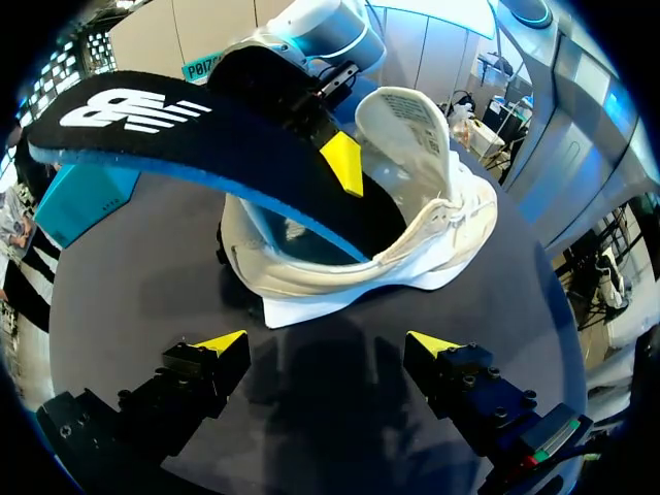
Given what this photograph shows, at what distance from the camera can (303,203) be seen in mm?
87

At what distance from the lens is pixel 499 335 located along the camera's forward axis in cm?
16.7

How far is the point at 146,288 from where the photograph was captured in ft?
0.632

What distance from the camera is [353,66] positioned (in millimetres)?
127

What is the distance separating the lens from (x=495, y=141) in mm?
1435

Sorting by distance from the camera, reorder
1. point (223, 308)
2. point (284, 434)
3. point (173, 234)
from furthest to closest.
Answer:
point (173, 234)
point (223, 308)
point (284, 434)

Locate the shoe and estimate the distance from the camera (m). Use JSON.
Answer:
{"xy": [413, 227], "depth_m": 0.115}

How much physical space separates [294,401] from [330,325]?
7.5cm

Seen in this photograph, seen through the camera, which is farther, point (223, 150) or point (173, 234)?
point (173, 234)

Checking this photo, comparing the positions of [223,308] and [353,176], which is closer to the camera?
[353,176]

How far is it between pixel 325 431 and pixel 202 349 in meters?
0.135

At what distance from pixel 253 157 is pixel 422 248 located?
116 millimetres

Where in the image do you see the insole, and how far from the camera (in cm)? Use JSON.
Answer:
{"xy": [186, 134], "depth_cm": 5.7}

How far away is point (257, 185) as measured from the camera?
7.2cm

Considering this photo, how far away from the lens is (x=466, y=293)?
19.3 centimetres

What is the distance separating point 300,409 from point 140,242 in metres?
0.293

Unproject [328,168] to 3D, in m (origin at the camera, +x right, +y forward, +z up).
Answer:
(0.000, 0.123, 0.050)

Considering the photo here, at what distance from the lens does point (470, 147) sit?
1.661 meters

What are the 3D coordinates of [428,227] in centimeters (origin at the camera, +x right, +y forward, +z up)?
(6.0, 12.1, 1.5)
